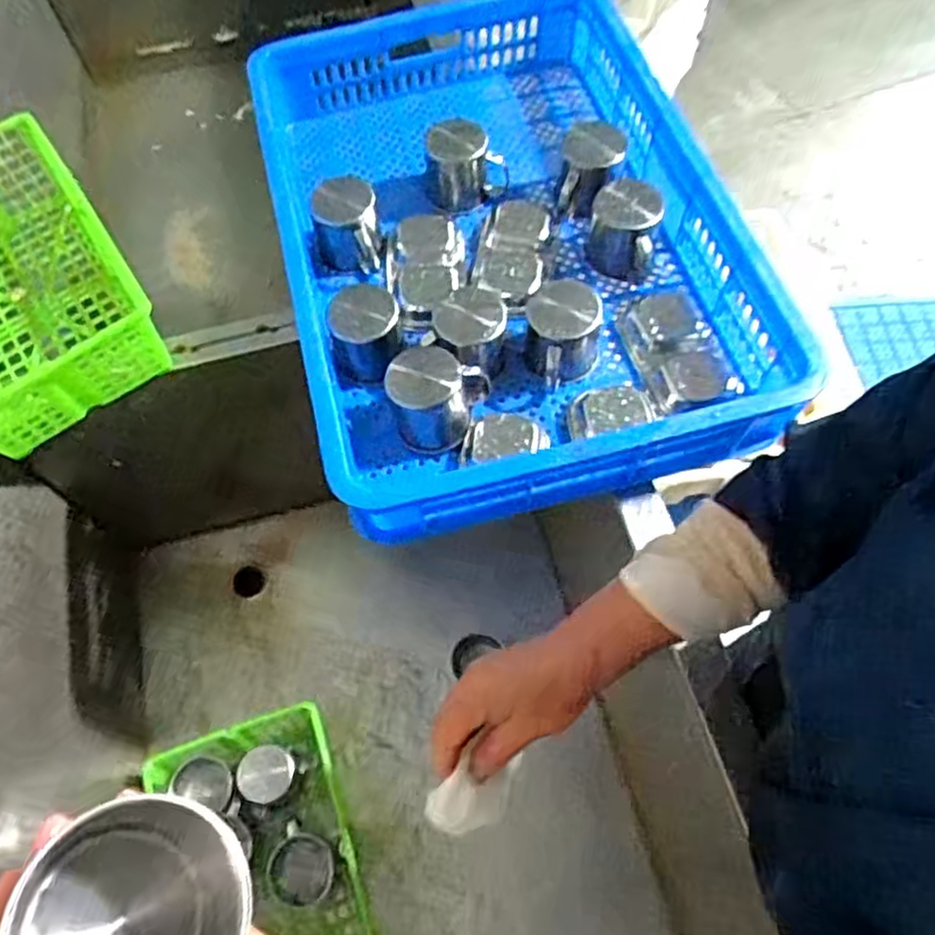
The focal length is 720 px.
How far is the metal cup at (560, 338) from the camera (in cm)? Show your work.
Edge pixels: (564, 278), (564, 383)
True span ≈ 9.8 cm
Apparent span = 383 - 278 = 105 px
Distance from the camera = focal length * true span / apparent span = 720 * 9.8 / 105 = 67.2 cm
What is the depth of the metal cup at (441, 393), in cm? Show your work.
Edge pixels: (433, 345), (433, 456)
True span ≈ 10.0 cm
Apparent span = 456 - 345 = 111 px
Distance from the camera = focal length * true span / apparent span = 720 * 10.0 / 111 = 64.9 cm
